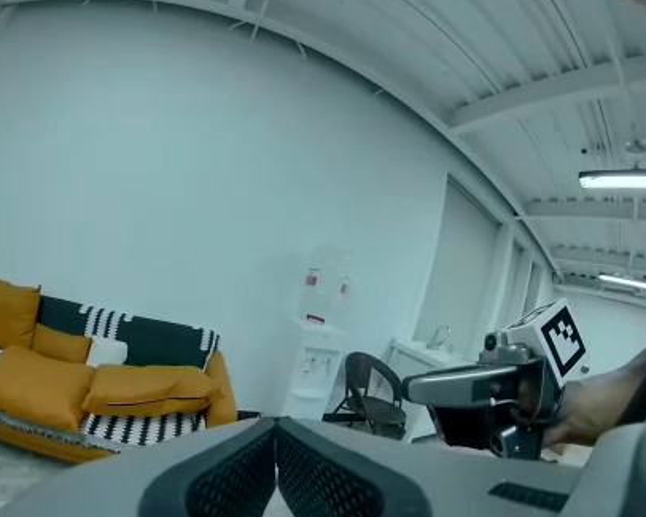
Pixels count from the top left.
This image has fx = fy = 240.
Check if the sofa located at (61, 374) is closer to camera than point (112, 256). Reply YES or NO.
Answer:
YES
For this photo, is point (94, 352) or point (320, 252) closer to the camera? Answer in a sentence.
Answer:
That's point (94, 352).
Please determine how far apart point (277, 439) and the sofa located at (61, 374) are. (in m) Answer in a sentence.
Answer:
The distance is about 1.124 m.
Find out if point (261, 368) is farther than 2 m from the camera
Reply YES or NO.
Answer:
NO
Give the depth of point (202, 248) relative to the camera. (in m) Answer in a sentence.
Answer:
I'd say 1.282 m.
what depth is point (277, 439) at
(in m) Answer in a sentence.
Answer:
The depth is 0.084 m.
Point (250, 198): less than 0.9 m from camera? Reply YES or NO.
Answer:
NO
